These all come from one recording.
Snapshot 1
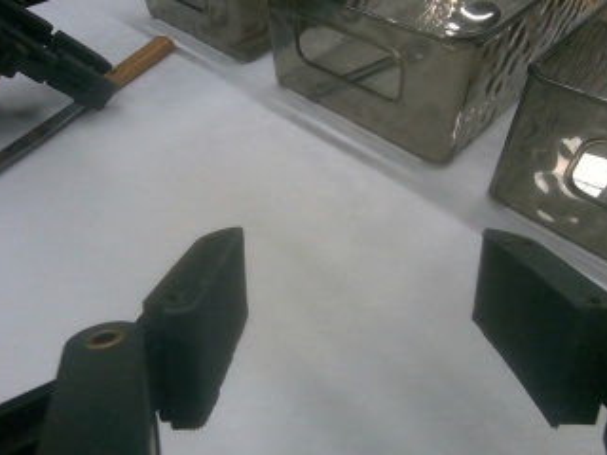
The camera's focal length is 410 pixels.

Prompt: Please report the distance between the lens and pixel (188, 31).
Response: about 369 millimetres

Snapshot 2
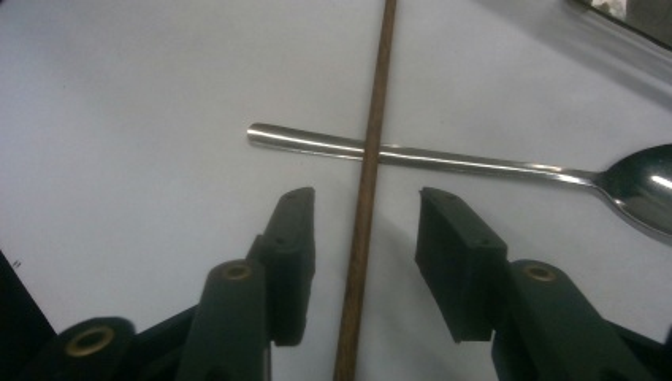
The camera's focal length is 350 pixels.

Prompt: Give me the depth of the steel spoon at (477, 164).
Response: about 131 millimetres

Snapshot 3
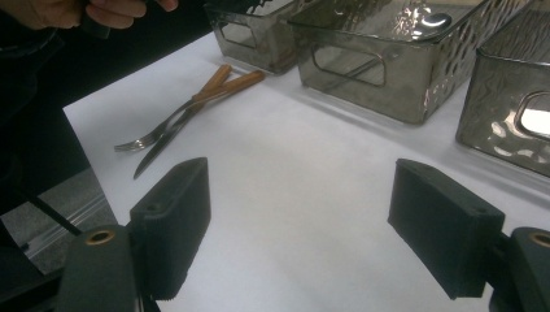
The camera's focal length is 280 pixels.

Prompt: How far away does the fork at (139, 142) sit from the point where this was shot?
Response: about 329 millimetres

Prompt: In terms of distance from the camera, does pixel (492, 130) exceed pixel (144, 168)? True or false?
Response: false

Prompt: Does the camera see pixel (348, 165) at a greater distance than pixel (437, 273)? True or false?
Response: true

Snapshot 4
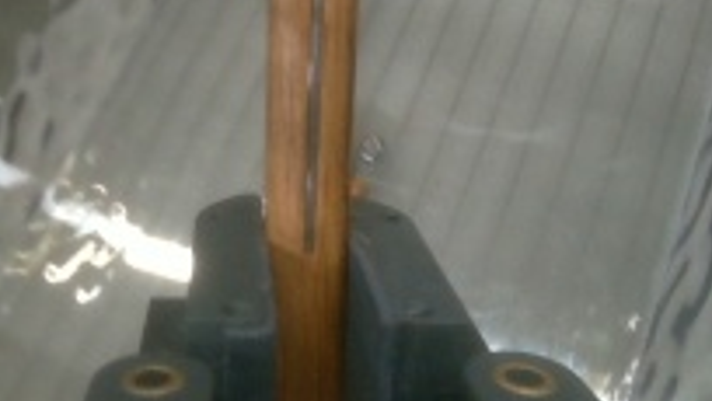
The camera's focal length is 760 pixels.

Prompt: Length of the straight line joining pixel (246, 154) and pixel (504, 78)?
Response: about 73 millimetres

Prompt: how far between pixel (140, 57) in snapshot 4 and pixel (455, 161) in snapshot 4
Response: about 90 millimetres

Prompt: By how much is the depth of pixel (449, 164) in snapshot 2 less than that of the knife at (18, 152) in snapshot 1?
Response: 147 millimetres

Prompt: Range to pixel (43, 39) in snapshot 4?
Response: about 162 millimetres

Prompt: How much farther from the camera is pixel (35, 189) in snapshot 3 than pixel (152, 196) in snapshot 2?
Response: 1080 millimetres

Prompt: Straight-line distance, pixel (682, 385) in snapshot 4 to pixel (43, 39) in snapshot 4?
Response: about 150 millimetres

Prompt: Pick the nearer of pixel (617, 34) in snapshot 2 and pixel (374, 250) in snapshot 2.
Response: pixel (374, 250) in snapshot 2

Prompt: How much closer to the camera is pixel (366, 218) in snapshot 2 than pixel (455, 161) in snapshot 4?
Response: 77 millimetres

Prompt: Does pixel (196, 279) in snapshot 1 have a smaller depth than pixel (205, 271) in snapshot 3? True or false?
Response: true

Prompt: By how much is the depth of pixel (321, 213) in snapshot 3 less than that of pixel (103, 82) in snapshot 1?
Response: 81 millimetres

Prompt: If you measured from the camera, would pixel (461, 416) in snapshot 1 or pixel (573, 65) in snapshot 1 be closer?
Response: pixel (461, 416) in snapshot 1

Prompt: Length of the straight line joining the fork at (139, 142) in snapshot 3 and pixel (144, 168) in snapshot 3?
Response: about 48 millimetres

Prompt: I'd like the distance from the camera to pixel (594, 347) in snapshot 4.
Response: about 187 millimetres

